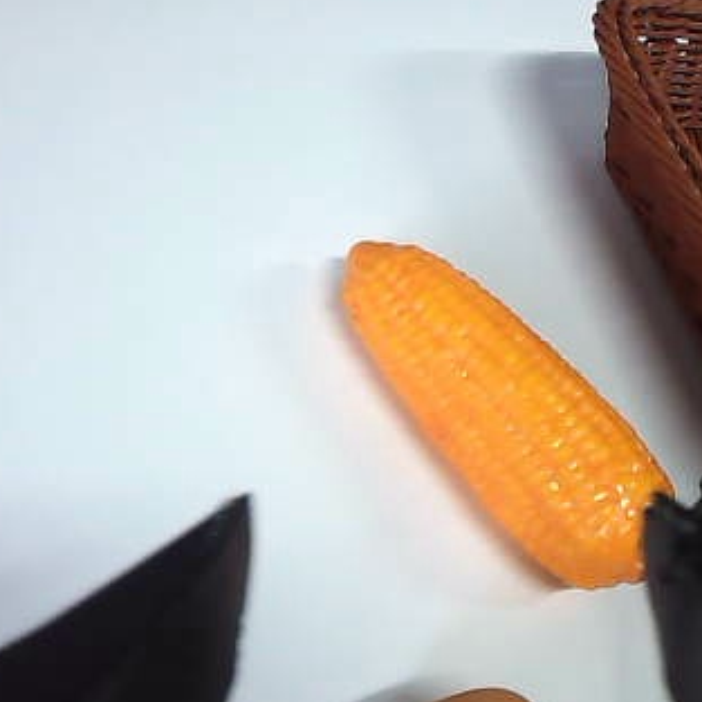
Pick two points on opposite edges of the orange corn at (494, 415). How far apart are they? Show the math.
Physical size ~ 4.7 cm
Endpoints: (449, 461), (557, 353)
Apparent size = sqrt((557 - 449)**2 + (461 - 353)**2) = 153 px
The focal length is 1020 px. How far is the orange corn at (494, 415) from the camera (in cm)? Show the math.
Depth = focal length * physical size / apparent size = 1020 * 4.7 / 153 = 31.3 cm
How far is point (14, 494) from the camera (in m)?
0.28
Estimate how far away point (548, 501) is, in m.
0.30
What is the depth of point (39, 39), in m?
0.37
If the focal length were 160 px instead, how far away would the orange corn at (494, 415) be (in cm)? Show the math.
Depth = focal length * physical size / apparent size = 160 * 4.7 / 153 = 4.9 cm
